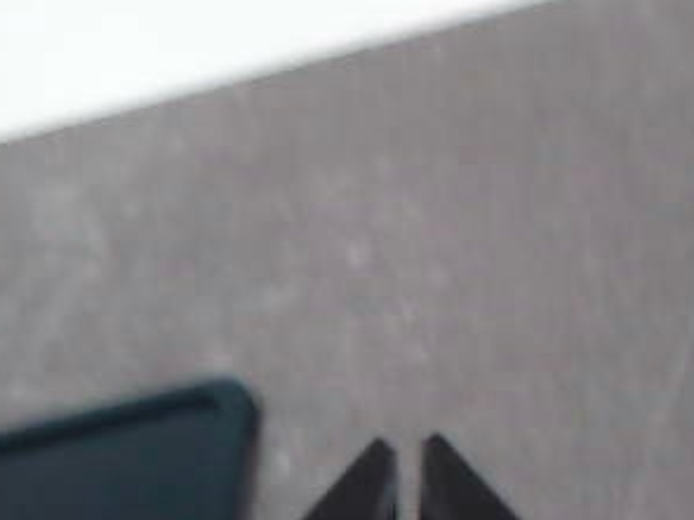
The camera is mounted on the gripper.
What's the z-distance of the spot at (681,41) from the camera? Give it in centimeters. 60.4
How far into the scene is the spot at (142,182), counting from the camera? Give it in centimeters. 65.0
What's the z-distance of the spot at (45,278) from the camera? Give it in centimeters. 57.6
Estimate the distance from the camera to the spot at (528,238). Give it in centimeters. 47.6
